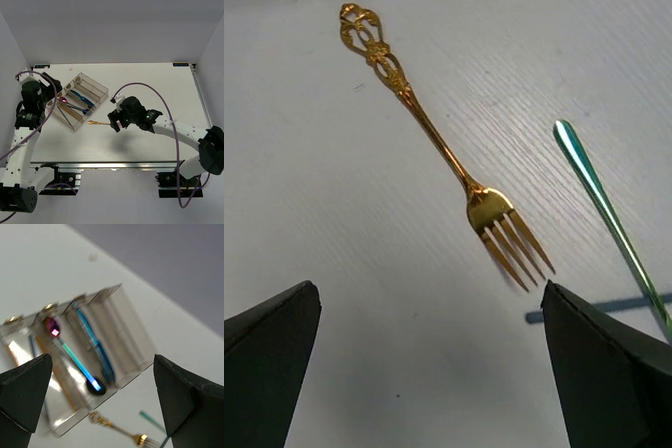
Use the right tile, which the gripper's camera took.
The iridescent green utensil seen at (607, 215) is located fifteen centimetres from the end effector's fingertips.
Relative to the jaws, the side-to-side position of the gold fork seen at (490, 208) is three centimetres to the right.
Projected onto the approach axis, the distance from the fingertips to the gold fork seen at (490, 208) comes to ten centimetres.
